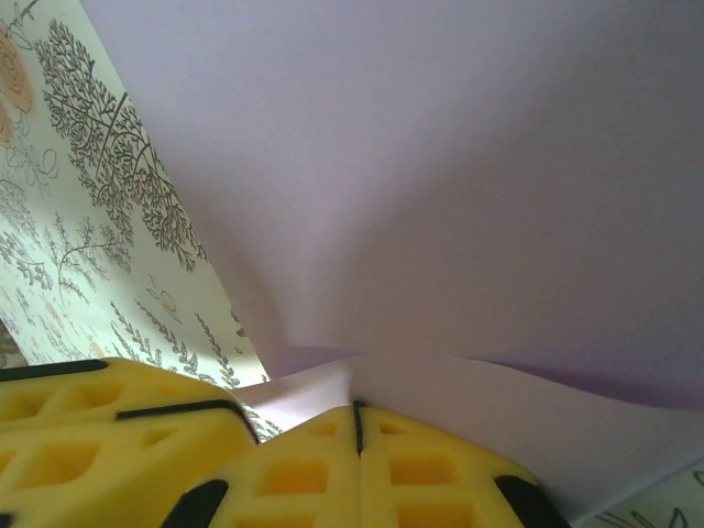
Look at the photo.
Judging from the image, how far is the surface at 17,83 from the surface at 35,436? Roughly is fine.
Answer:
5 inches
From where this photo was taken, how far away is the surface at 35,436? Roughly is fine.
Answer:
3 inches
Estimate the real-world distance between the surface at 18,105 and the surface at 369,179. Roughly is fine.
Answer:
6 inches
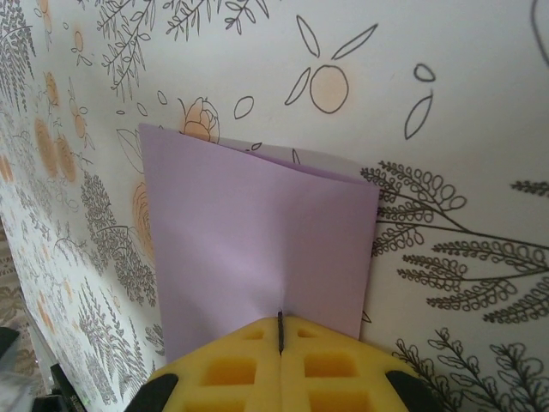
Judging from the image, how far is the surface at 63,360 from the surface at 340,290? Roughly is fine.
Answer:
19 inches
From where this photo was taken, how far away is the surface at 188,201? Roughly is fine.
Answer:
4 inches
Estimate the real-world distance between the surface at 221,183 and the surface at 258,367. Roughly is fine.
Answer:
2 inches
